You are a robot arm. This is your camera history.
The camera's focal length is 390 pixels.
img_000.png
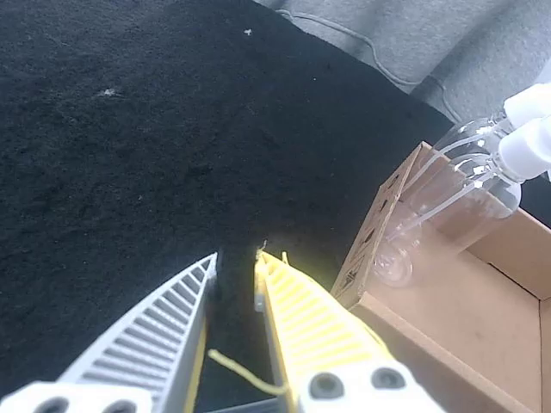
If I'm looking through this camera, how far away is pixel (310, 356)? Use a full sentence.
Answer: The z-distance from the camera to pixel (310, 356) is 0.089 m.
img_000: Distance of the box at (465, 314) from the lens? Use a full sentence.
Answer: The camera is separated from the box at (465, 314) by 0.269 m.
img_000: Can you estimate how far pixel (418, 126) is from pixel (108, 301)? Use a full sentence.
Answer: The distance from pixel (108, 301) to pixel (418, 126) is 0.345 m.
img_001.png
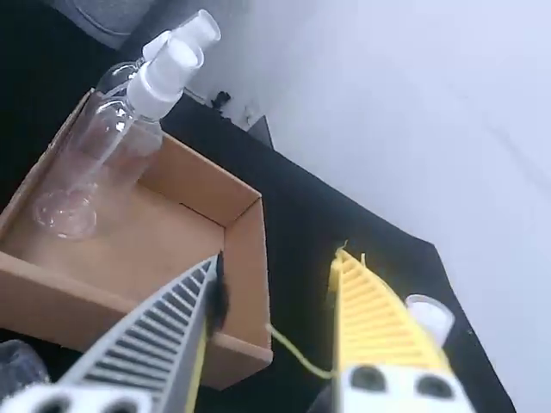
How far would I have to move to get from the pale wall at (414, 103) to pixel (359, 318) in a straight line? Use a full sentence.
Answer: Going straight from the pale wall at (414, 103) to pixel (359, 318) covers 0.950 m.
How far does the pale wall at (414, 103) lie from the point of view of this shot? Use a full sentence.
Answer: The estimated depth of the pale wall at (414, 103) from the camera is 0.946 m.
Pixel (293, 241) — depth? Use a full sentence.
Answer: The camera's distance to pixel (293, 241) comes out to 0.435 m.
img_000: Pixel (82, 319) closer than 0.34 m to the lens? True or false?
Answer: True
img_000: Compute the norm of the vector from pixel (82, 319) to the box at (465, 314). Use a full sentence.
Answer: Going straight from pixel (82, 319) to the box at (465, 314) covers 0.240 m.
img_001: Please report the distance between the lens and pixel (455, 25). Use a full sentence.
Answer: The camera is separated from pixel (455, 25) by 0.910 m.
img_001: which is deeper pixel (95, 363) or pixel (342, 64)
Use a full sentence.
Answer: Looking at pixel (95, 363) and pixel (342, 64), the one further back is pixel (342, 64).
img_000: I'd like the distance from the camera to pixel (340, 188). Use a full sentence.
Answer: Relative to the camera, pixel (340, 188) sits at a depth of 0.308 m.
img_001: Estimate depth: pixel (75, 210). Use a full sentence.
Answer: Pixel (75, 210) appears at a camera distance of 0.271 m.
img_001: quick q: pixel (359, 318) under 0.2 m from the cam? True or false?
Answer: True
